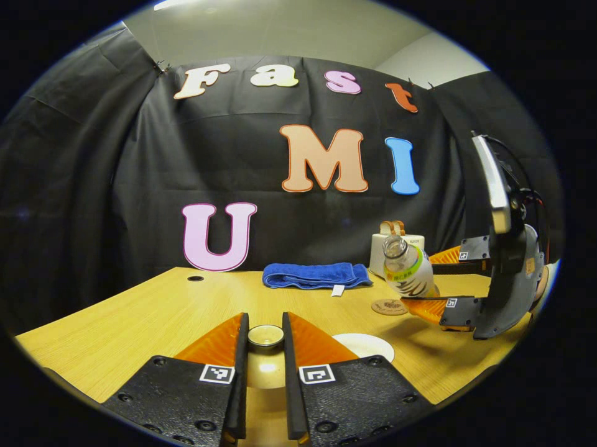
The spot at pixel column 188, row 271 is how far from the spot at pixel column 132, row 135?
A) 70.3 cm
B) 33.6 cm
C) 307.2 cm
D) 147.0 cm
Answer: A)
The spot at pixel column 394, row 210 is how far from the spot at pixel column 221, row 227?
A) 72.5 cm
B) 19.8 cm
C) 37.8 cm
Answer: A)
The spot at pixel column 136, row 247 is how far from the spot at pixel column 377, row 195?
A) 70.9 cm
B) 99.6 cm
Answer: B)
